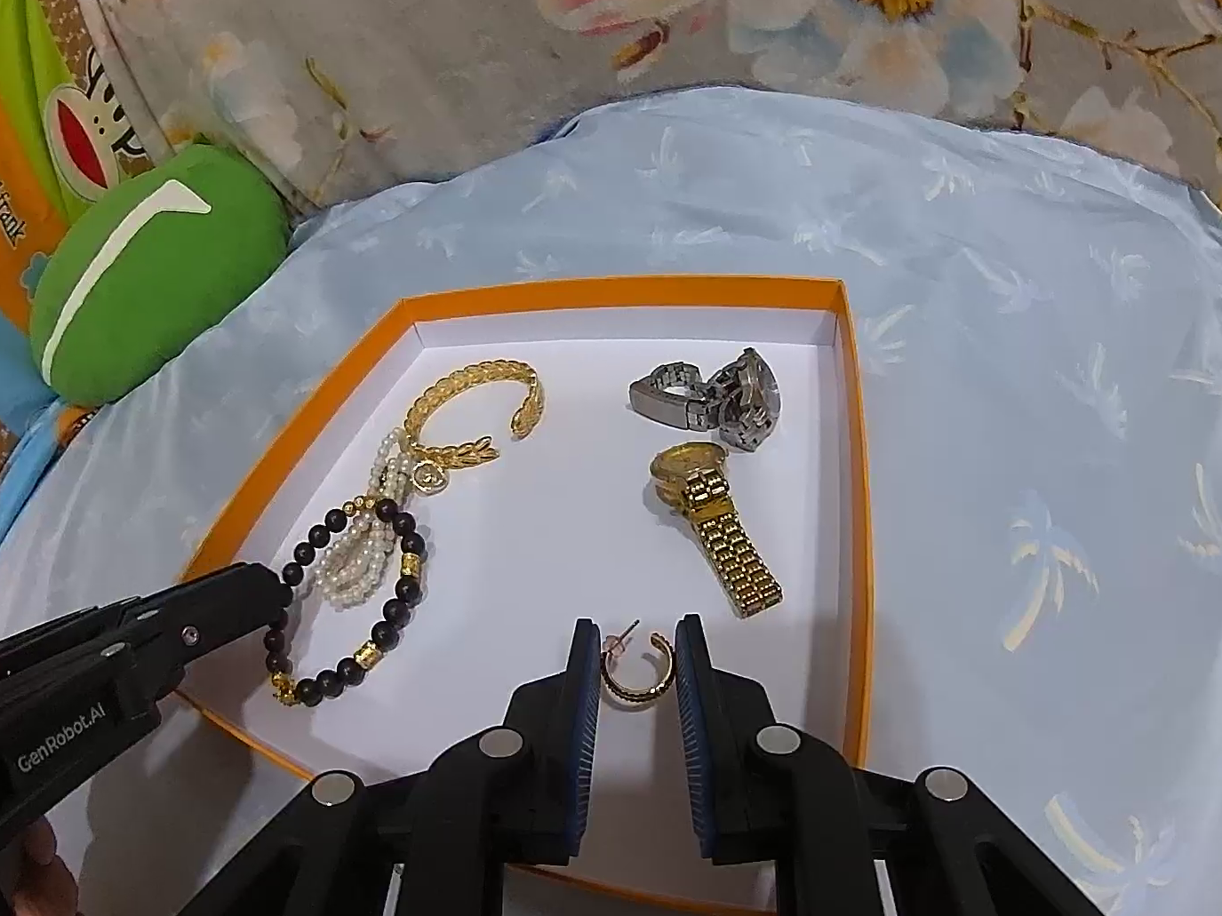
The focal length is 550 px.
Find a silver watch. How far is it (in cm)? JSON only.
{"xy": [736, 403], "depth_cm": 17.7}
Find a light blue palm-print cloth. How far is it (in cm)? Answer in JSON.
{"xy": [1106, 428], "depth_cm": 15.8}
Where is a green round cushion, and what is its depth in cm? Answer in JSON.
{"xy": [213, 203], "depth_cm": 38.2}
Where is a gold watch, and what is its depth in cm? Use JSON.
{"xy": [687, 472], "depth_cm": 15.8}
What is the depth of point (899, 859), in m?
0.063
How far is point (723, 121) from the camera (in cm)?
30.9
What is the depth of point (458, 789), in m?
0.067
